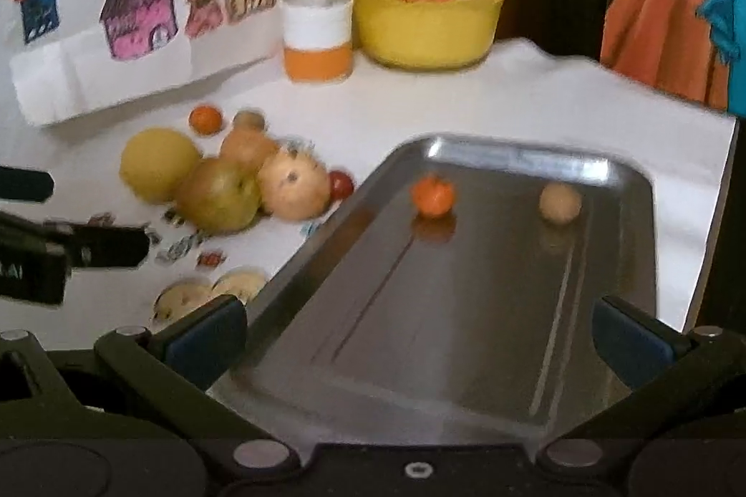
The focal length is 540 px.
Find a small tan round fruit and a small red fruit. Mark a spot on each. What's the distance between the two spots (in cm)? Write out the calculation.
Small tan round fruit: at (559, 204), depth ≈ 34.8 cm
Small red fruit: at (341, 184), depth ≈ 37.8 cm
Gap across the image ≈ 14.8 cm
Depth gap = 37.8 - 34.8 = 3.0 cm
Distance = √(gap across the image² + depth gap²) = √(14.8² + 3.0²) = 15.1 cm
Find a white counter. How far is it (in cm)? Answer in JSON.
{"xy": [555, 107], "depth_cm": 55.4}
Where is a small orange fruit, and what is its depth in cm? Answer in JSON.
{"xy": [432, 195], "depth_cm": 35.9}
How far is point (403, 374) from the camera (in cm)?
24.7
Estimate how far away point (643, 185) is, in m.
0.377
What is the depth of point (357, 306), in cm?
28.9
